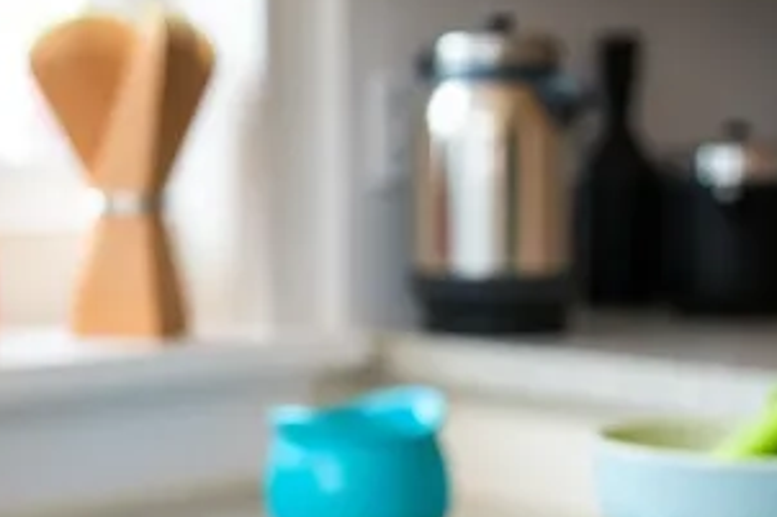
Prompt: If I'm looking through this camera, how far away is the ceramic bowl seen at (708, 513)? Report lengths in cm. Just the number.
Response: 129.8

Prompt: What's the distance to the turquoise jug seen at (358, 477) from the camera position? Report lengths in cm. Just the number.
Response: 143.3

